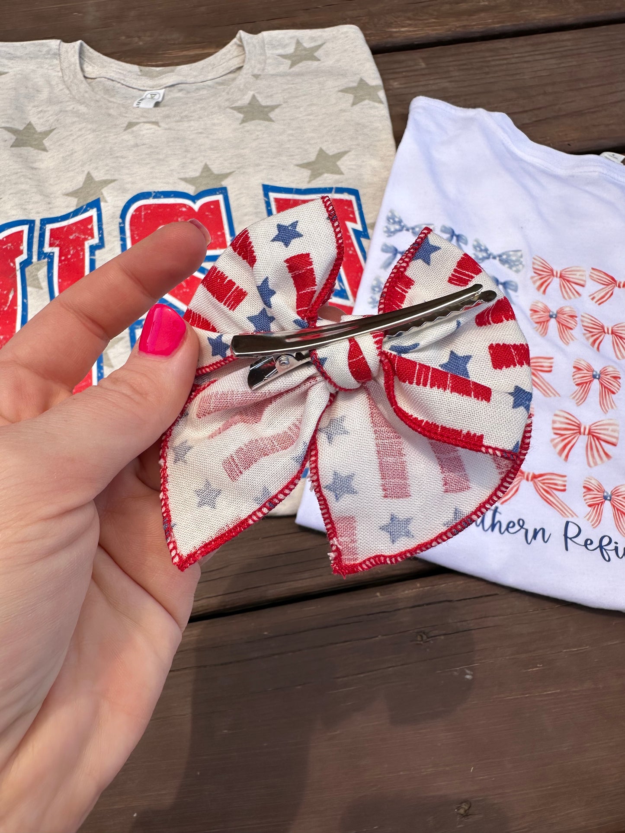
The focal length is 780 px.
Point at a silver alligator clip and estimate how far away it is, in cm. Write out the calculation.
Position in the image: (318, 338)
Opposite edges: (236, 355), (496, 293)
Apparent size = √((496 − 236)² + (355 − 293)²) = 267 px
Physical size ≈ 6.4 cm
Depth = focal length × physical size / apparent size = 780 × 6.4 / 267 = 18.7 cm
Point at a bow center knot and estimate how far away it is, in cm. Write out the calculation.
Position in the image: (350, 360)
Opposite edges: (322, 374), (383, 336)
Apparent size = √((383 − 322)² + (374 − 336)²) = 72 px
Physical size ≈ 1.7 cm
Depth = focal length × physical size / apparent size = 780 × 1.7 / 72 = 18.4 cm
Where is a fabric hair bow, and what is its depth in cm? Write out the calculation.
Position in the image: (344, 403)
Opposite edges: (174, 423), (531, 387)
Apparent size = √((531 − 174)² + (423 − 387)²) = 359 px
Physical size ≈ 8.8 cm
Depth = focal length × physical size / apparent size = 780 × 8.8 / 359 = 19.1 cm
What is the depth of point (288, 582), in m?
0.291
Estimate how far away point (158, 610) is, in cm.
23.9
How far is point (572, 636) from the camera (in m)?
0.289
